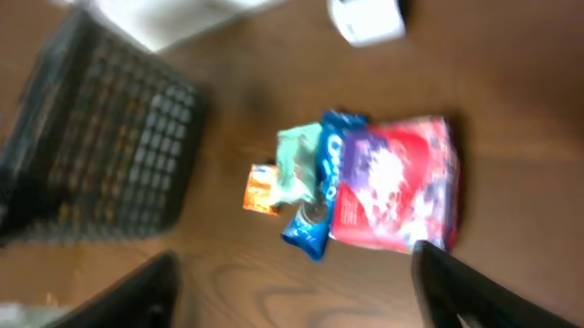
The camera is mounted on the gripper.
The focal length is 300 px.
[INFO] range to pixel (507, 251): 27.0 cm
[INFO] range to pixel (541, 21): 30.2 cm
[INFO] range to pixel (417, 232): 26.7 cm
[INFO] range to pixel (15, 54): 78.6 cm
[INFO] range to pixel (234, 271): 47.8 cm
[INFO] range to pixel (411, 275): 31.5 cm
